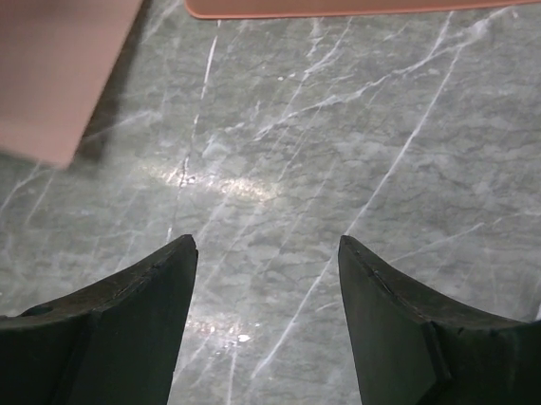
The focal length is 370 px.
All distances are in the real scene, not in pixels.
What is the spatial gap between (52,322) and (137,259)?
28.2 centimetres

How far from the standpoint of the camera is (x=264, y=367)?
1.001ft

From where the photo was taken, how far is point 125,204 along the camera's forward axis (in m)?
0.34

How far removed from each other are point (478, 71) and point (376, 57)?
0.282 ft

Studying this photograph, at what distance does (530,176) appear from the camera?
0.956 ft

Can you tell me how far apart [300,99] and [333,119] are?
3.5cm

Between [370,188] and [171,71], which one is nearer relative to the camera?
[370,188]

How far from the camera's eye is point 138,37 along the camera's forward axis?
359 mm

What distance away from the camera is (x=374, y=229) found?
30.5 cm

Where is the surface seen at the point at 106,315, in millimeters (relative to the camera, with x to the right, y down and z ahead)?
(-33, 23, 76)

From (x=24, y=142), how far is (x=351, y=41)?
30.1 cm

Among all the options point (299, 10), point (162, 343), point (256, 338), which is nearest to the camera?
point (162, 343)

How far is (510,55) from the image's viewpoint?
30.5 centimetres

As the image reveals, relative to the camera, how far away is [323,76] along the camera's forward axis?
12.87 inches

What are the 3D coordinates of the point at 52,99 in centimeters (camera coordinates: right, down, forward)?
(-19.7, -9.4, 33.8)

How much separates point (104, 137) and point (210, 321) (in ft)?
0.64

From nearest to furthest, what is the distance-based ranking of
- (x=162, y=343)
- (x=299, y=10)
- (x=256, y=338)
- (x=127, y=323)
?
(x=127, y=323), (x=162, y=343), (x=256, y=338), (x=299, y=10)

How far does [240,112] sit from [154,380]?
0.867 feet

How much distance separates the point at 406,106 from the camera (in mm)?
313

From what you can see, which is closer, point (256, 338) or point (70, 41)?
point (256, 338)

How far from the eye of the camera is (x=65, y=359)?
0.06 metres

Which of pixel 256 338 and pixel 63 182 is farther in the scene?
pixel 63 182

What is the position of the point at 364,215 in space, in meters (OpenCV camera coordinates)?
(0.078, 0.011, 0.307)
